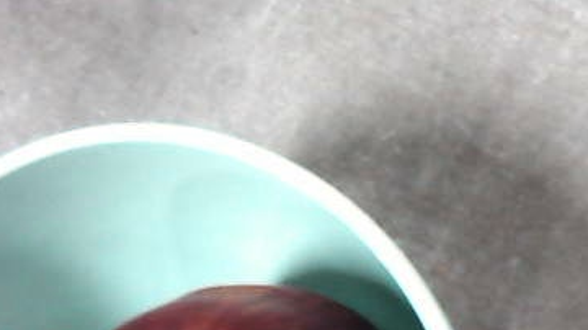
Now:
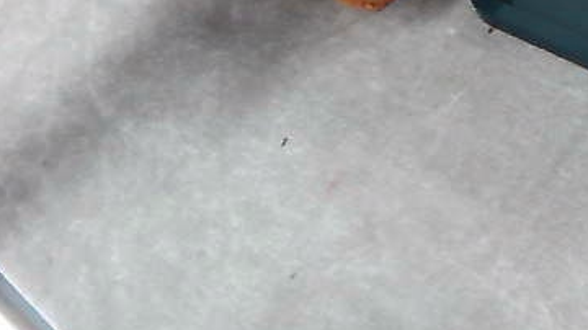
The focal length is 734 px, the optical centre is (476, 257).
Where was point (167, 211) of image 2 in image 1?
out of view
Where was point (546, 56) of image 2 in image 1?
out of view
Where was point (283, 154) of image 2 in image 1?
out of view
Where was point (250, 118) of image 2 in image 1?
out of view
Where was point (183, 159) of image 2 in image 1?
out of view
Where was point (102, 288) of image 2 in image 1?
out of view
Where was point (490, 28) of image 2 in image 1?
out of view
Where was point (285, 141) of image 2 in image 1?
out of view
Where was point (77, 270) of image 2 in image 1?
out of view
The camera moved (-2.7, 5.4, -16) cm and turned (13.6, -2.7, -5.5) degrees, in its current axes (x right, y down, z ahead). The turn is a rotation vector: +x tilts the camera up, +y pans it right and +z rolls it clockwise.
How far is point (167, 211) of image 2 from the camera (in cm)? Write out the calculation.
In image 1: out of view, so can't triangulate
Estimated depth ≈ 39.7 cm
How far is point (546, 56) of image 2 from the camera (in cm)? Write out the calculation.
In image 1: out of view, so can't triangulate
Estimated depth ≈ 34.8 cm
